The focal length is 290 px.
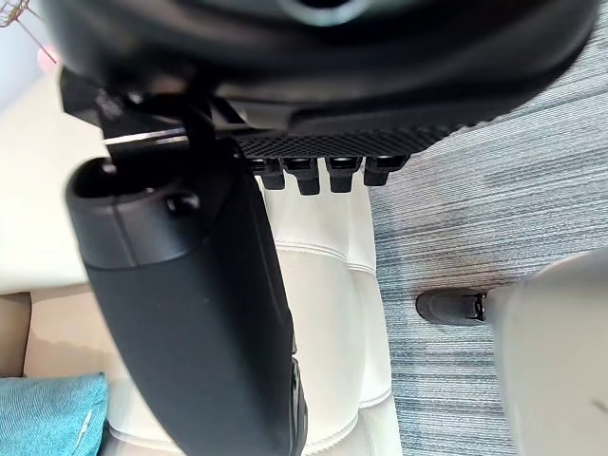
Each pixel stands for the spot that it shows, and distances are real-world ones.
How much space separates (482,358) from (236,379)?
1.956 feet

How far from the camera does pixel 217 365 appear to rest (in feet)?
0.201

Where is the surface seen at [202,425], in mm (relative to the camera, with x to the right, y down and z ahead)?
(-26, 48, 70)

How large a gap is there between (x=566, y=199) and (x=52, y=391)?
2.586ft

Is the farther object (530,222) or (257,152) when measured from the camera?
(530,222)

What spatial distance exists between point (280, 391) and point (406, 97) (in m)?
0.074

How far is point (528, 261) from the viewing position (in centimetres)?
51.1

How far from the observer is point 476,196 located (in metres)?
0.568

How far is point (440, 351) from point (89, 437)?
54.2 centimetres

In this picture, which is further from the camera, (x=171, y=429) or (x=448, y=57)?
(x=171, y=429)

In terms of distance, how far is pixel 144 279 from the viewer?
5.1cm

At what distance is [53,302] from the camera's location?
17.12 inches

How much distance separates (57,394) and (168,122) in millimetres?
394

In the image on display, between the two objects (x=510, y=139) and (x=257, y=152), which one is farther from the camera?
(x=510, y=139)

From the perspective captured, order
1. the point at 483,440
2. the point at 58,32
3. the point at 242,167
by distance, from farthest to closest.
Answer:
the point at 483,440 → the point at 242,167 → the point at 58,32

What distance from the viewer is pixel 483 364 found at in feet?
1.701

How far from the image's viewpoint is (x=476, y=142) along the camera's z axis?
59.2 centimetres

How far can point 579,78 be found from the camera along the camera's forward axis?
0.541 m

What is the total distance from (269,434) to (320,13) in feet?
0.300

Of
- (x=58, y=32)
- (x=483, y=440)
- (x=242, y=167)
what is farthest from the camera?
(x=483, y=440)

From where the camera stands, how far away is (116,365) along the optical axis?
0.334 metres

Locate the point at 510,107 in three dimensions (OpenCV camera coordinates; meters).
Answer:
(0.037, -0.023, 0.054)

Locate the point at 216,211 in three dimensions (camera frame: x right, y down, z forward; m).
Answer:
(-0.018, -0.004, 0.054)
